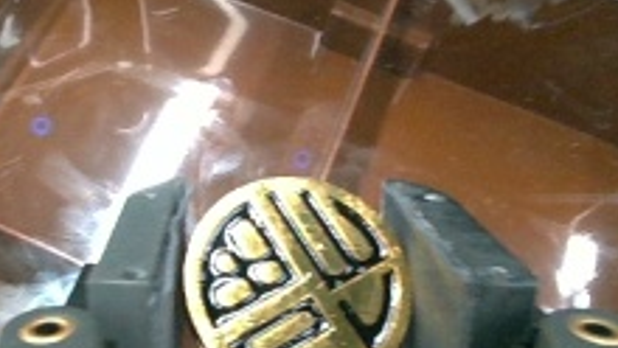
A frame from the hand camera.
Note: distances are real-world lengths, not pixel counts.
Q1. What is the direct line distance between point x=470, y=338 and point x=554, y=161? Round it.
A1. 15 cm

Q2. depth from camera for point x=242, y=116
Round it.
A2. 20 cm

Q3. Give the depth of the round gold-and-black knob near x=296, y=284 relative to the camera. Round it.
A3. 9 cm

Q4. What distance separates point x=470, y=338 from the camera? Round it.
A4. 8 cm

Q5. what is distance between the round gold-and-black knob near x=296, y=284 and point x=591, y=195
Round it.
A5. 15 cm

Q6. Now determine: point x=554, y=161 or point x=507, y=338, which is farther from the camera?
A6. point x=554, y=161

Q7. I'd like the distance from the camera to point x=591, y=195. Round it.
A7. 21 cm

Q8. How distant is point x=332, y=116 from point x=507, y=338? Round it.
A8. 13 cm

